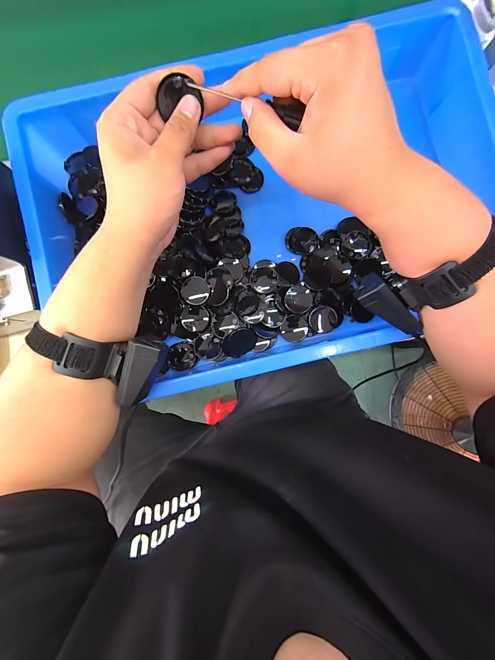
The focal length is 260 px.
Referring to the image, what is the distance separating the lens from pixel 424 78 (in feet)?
1.205

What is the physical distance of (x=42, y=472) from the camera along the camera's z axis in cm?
23.4

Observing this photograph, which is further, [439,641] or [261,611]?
[261,611]

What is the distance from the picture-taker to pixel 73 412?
24.3 cm

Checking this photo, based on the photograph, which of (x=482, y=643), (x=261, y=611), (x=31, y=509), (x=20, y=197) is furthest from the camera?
(x=20, y=197)

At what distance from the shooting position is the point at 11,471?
221 millimetres

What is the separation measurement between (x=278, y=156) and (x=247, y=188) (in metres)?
0.200

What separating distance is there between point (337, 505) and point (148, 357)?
204 mm

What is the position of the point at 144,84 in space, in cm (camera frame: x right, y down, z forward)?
(-8.0, -19.3, 20.8)

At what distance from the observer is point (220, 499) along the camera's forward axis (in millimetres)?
238

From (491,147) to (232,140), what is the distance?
1.037 ft

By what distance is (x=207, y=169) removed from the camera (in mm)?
262

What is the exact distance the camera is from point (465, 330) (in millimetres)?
234

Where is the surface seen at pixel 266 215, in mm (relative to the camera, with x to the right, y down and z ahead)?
(27, -165, 379)

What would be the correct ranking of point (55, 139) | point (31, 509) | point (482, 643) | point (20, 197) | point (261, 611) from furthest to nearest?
point (55, 139)
point (20, 197)
point (31, 509)
point (261, 611)
point (482, 643)

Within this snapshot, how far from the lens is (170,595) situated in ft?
0.580

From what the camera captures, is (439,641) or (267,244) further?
(267,244)

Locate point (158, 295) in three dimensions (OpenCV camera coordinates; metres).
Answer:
(-0.122, -0.047, 0.365)

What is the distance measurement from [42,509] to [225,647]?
178mm

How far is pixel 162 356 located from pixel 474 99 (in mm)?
477

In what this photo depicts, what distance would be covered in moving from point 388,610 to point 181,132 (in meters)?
0.354

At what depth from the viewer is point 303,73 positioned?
0.163m

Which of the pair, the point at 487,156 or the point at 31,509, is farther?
the point at 487,156
